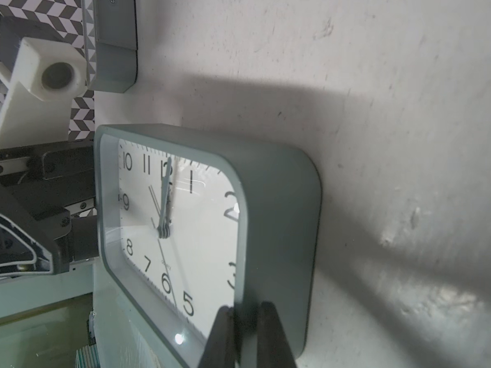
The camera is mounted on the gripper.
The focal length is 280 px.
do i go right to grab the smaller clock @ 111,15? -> No.
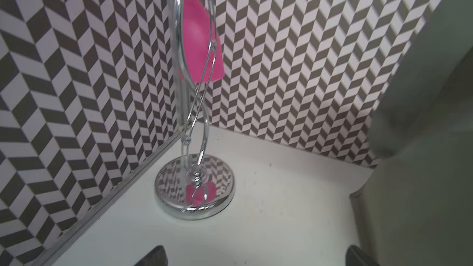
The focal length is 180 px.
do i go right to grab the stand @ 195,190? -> No.
